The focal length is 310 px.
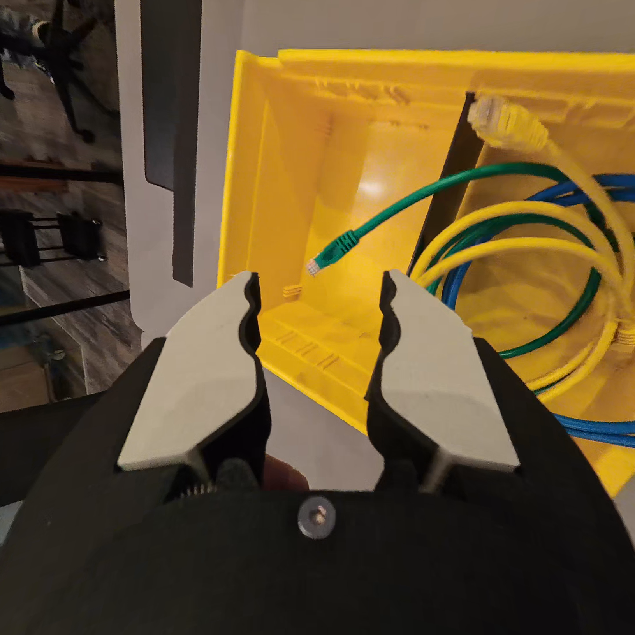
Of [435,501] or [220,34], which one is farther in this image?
[220,34]

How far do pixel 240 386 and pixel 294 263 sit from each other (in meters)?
0.254

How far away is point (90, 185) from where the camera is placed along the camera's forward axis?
196.3 centimetres

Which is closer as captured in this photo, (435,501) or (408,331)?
(435,501)

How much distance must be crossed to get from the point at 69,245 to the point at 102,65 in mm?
1144

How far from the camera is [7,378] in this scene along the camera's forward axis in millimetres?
2757

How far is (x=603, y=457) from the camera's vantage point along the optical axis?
0.616ft

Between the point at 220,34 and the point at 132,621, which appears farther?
the point at 220,34

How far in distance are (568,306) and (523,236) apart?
0.186 ft

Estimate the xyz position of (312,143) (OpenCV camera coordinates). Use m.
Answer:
(-0.004, -0.153, 0.264)

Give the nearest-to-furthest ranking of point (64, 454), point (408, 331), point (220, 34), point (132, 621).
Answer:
point (132, 621), point (64, 454), point (408, 331), point (220, 34)

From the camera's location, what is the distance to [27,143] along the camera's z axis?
237.1 cm

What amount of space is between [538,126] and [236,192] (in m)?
0.189

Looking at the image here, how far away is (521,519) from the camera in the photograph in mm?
54

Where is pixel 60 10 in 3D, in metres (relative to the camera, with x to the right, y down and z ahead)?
(-1.252, -1.504, 1.451)

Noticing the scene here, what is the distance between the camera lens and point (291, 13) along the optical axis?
26.4 cm

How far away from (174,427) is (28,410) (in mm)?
951

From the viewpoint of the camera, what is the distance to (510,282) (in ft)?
0.746

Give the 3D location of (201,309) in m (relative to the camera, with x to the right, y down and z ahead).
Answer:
(-0.037, -0.003, 0.102)

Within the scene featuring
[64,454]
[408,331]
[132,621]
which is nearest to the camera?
[132,621]

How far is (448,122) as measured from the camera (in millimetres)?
200

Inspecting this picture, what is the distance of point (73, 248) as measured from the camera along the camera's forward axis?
2.118 metres

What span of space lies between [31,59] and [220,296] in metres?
2.668
